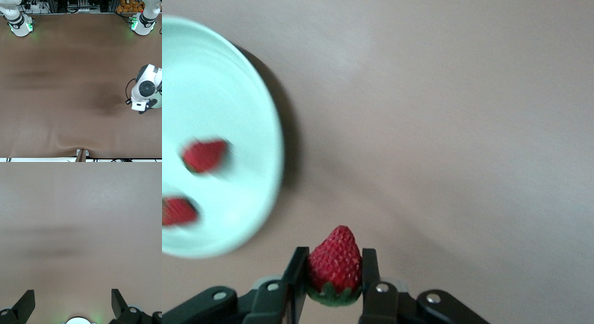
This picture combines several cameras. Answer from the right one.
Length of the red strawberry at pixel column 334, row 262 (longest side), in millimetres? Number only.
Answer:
38
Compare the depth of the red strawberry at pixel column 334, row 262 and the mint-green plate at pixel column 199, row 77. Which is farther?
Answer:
mint-green plate
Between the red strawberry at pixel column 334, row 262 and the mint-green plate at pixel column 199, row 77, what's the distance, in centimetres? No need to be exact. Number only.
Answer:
21
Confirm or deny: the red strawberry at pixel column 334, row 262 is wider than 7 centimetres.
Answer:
No
